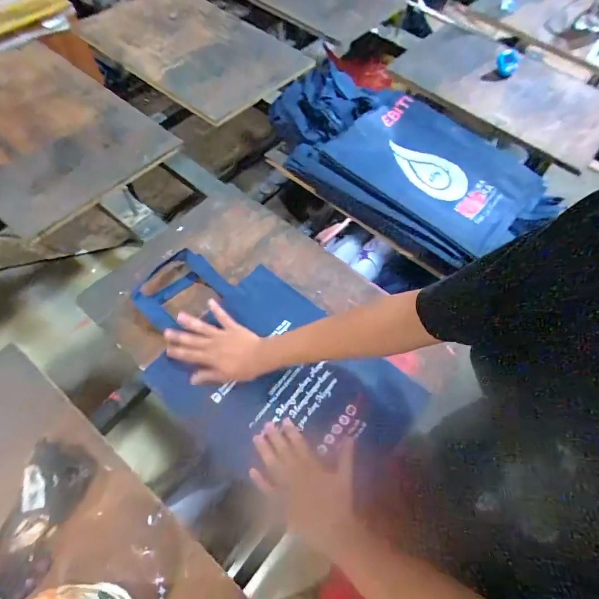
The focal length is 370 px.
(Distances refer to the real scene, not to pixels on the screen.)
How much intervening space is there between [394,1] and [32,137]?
4.777 feet

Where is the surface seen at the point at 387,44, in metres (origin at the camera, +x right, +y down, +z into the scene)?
(0.309, -0.896, 1.299)

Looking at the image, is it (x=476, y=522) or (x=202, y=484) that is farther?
(x=202, y=484)

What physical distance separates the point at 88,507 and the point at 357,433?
0.394 m

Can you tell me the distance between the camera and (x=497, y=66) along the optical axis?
115.5 centimetres

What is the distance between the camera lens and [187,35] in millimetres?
1140

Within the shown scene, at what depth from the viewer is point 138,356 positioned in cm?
64.3

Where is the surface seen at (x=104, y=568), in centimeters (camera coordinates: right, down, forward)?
(-25.5, 35.1, 48.1)

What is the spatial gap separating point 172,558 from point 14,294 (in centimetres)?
116.3

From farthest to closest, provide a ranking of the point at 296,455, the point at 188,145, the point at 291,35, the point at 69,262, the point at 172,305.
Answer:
the point at 69,262
the point at 291,35
the point at 188,145
the point at 172,305
the point at 296,455

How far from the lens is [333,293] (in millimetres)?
705

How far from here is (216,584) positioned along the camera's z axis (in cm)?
48.4

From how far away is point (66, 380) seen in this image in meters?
0.996

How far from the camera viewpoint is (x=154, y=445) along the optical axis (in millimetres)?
996

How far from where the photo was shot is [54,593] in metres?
0.383

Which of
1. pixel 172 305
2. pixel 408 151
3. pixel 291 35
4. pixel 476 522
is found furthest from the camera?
pixel 291 35

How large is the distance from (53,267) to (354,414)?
1267 millimetres

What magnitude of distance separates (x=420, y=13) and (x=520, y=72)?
1.977 ft

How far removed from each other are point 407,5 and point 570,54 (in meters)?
0.644

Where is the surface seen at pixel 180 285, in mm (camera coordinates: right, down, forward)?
(-221, -25, 687)

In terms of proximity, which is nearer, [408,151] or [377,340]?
[377,340]

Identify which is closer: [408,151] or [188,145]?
[408,151]

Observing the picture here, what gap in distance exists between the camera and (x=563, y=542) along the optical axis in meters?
0.418
